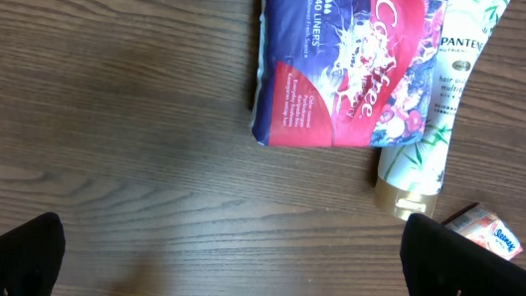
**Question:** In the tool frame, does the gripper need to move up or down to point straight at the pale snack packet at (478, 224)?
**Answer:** down

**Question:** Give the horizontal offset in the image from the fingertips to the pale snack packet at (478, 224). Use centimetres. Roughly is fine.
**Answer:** 24 centimetres right

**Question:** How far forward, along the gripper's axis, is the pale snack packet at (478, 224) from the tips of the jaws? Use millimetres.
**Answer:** 156 millimetres

